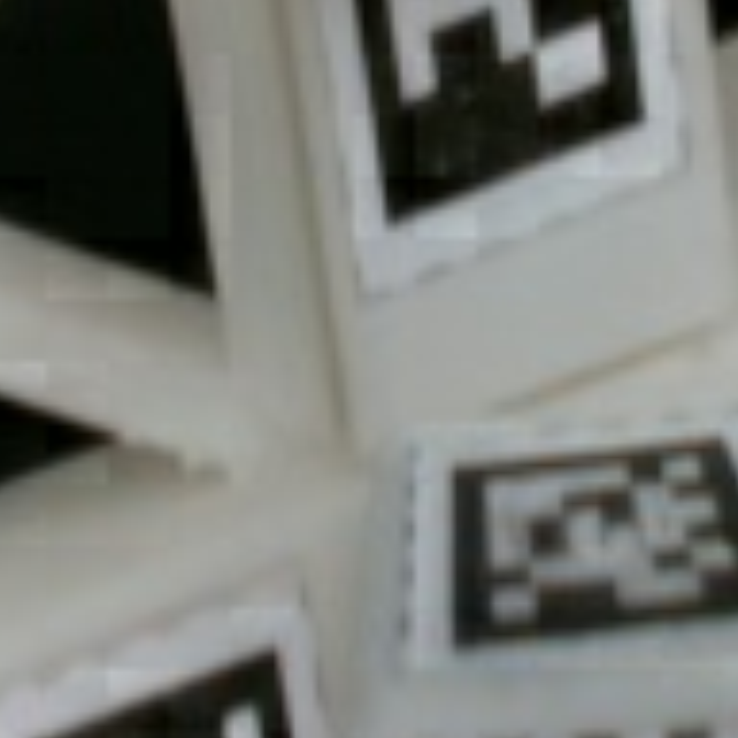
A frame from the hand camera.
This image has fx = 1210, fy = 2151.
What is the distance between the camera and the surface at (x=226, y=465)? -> 10.5cm.
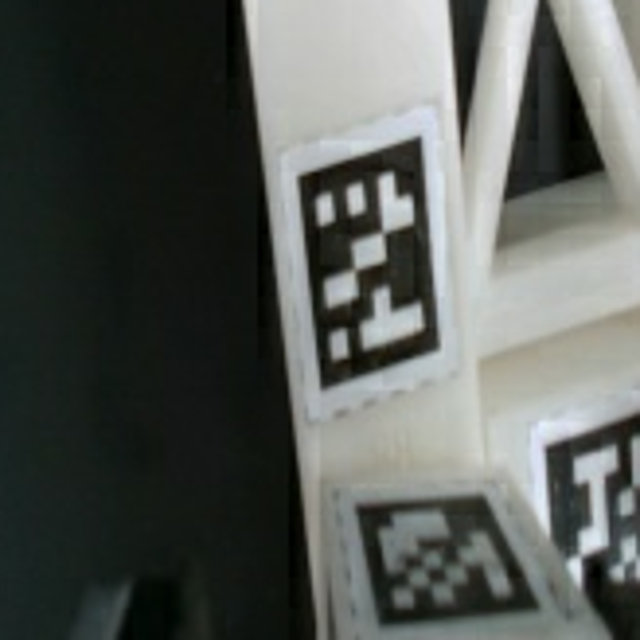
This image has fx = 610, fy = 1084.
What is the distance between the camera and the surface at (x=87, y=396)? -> 20.1cm.
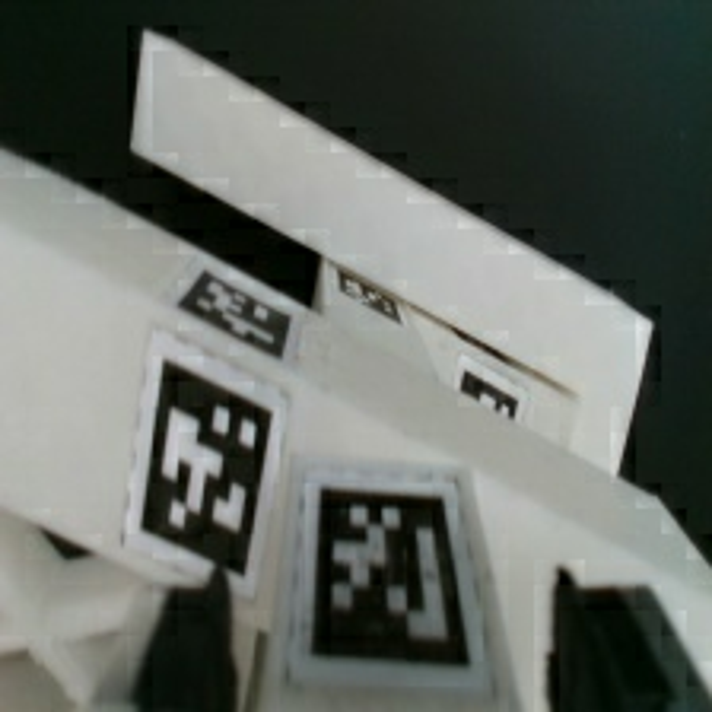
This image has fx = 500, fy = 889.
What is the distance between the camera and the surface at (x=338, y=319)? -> 13.3cm.
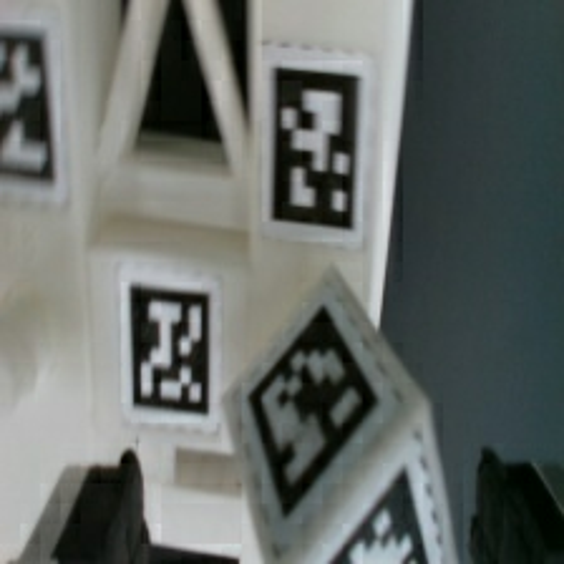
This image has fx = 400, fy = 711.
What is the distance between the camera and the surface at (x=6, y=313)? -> 9.9cm.
